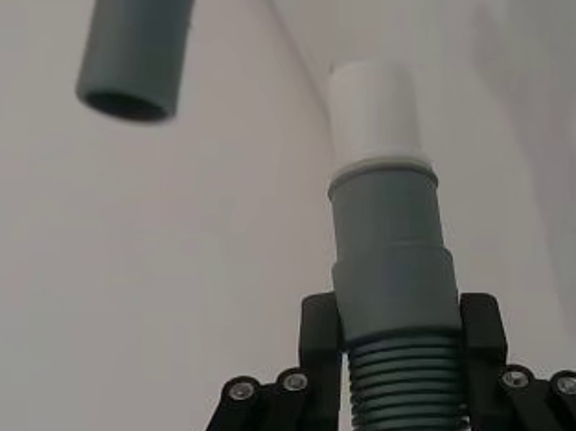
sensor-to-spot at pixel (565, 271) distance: 26.4 centimetres.
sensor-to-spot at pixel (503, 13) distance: 29.6 centimetres.
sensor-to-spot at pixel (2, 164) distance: 52.3 centimetres.
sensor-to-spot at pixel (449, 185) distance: 33.6 centimetres.
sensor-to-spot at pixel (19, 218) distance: 50.5 centimetres.
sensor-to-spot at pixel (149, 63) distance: 18.9 centimetres.
